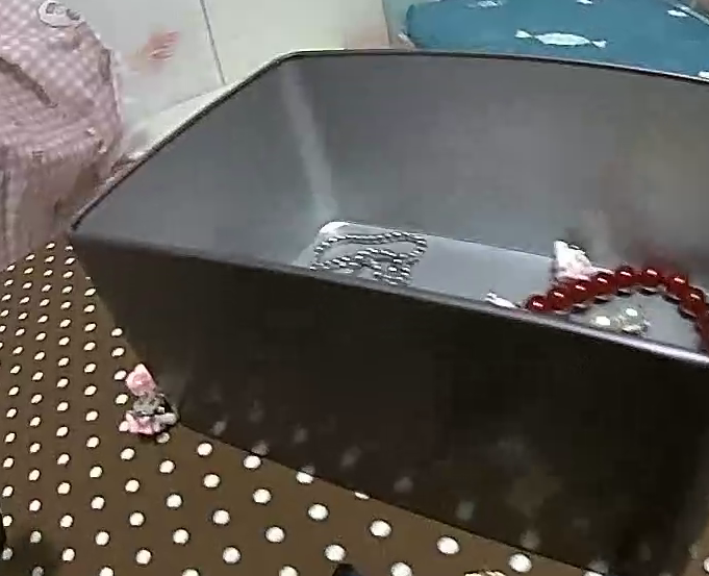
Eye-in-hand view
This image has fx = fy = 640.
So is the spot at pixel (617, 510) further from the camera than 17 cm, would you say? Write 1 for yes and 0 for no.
0

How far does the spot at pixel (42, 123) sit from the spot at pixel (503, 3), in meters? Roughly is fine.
Approximately 0.93 m.

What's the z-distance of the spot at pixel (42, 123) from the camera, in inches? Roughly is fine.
I'd say 37 in.

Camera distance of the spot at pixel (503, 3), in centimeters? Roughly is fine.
Depth: 128 cm.

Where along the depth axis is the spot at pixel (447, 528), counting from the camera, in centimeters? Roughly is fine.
Roughly 13 cm.

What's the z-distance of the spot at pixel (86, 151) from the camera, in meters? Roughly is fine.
About 1.02 m.

